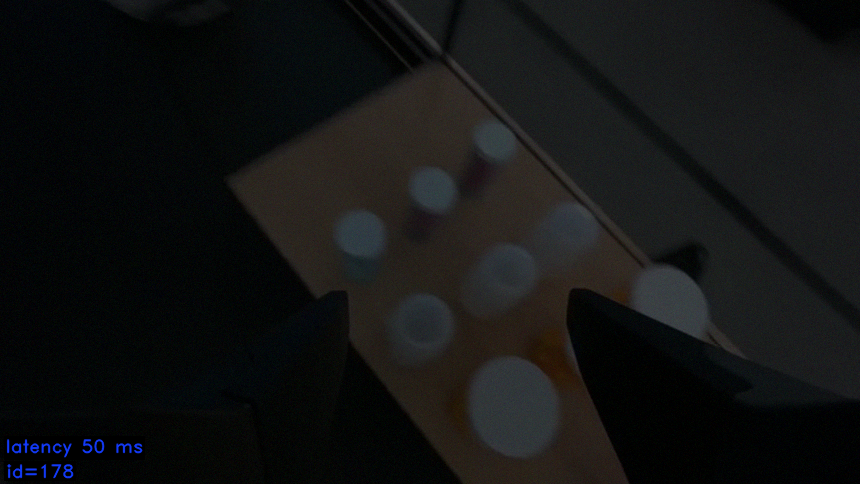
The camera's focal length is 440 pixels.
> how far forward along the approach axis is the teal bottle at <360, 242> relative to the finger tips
11.7 cm
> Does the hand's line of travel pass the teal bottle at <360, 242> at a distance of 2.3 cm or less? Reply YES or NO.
NO
